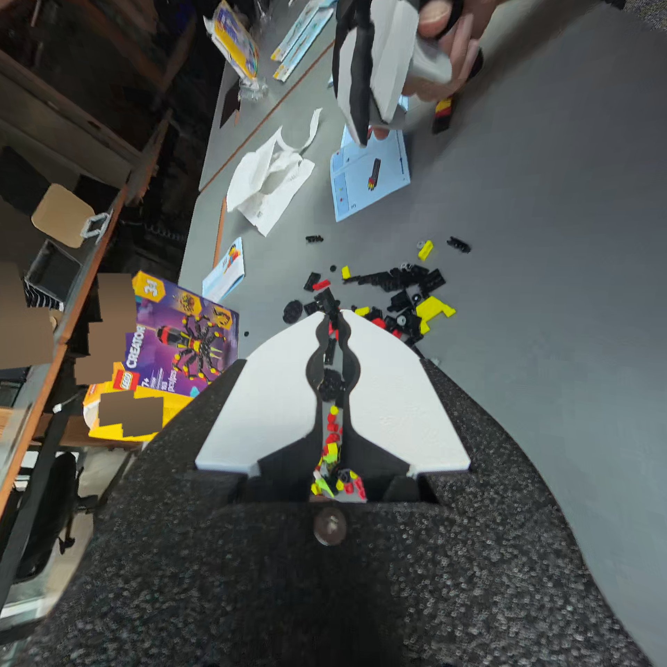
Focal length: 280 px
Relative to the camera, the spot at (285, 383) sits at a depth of 84 mm.
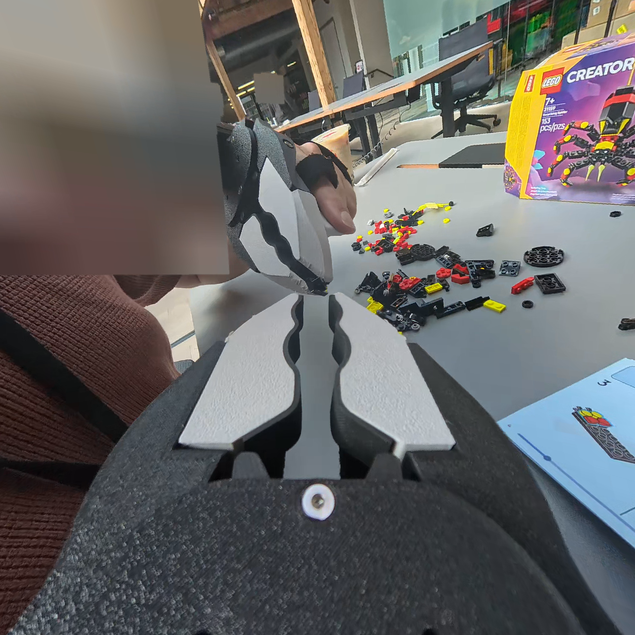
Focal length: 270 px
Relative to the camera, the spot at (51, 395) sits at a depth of 198 mm.
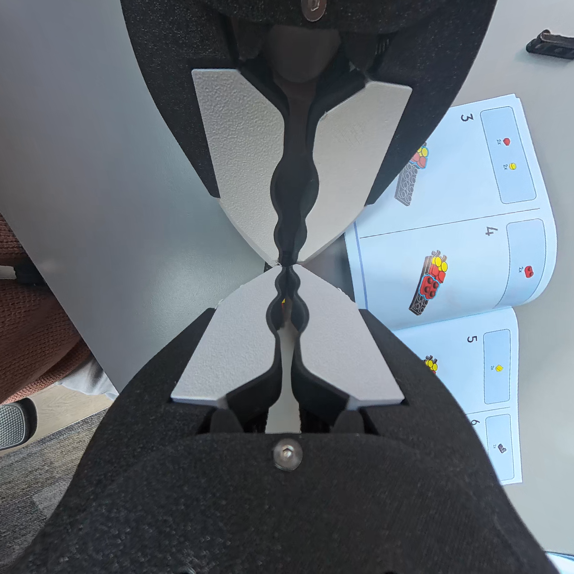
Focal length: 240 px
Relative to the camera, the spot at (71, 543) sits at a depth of 38 mm.
